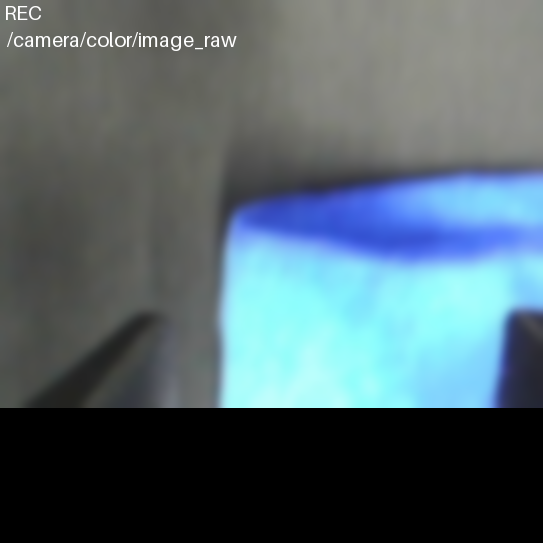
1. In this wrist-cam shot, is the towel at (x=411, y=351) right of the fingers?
Yes.
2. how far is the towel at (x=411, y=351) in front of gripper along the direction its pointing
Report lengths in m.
0.108 m.
